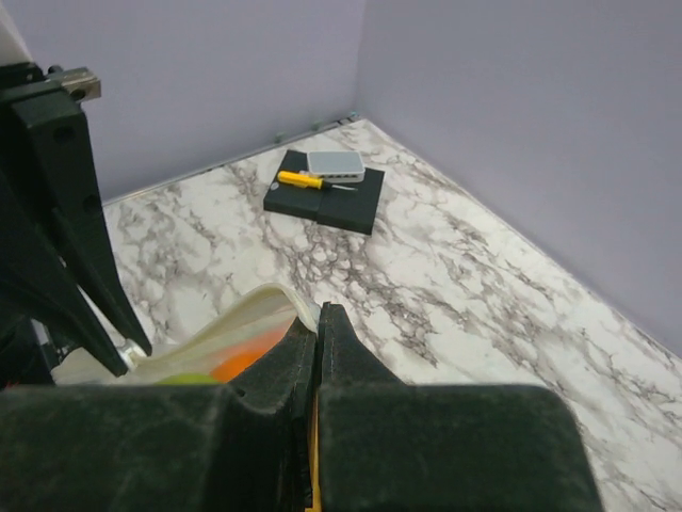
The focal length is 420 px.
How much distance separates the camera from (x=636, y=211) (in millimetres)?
612

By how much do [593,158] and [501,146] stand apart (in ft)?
0.527

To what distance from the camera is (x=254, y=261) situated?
0.678 meters

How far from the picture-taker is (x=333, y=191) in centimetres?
77.0

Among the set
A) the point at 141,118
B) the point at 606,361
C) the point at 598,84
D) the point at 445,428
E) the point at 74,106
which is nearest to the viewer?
the point at 445,428

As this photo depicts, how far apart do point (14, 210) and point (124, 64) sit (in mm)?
612

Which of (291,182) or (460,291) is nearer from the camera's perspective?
(460,291)

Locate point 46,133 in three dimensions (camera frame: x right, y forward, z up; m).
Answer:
(-0.109, 0.151, 0.046)

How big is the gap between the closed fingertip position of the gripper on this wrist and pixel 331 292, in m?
0.507

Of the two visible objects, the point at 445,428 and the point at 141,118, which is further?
the point at 141,118

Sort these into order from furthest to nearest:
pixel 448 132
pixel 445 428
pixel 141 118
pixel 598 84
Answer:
pixel 448 132
pixel 141 118
pixel 598 84
pixel 445 428

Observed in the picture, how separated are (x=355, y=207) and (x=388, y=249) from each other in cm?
9.6

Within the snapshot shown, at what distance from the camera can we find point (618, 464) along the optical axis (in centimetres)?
52.7

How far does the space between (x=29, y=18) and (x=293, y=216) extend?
0.452 m

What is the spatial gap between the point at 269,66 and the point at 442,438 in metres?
0.887

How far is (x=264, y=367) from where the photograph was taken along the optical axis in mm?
88

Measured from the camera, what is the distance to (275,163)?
33.32 inches

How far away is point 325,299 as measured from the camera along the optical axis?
64.5cm

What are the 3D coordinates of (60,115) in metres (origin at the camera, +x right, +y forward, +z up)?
(-0.105, 0.152, 0.053)

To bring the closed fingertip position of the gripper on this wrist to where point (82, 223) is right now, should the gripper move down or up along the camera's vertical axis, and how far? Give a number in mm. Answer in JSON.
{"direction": "up", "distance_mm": 35}

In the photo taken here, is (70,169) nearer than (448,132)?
Yes

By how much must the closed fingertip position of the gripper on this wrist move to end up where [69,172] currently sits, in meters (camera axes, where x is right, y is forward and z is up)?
(-0.104, 0.016, 0.054)

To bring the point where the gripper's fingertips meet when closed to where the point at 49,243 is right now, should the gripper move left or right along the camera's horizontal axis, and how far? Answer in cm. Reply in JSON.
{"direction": "left", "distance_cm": 11.6}

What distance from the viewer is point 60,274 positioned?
17.4 cm

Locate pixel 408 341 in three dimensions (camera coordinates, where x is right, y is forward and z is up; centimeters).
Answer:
(9.4, 61.2, -12.1)

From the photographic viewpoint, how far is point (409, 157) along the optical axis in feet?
2.982

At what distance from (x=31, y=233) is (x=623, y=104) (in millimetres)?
678
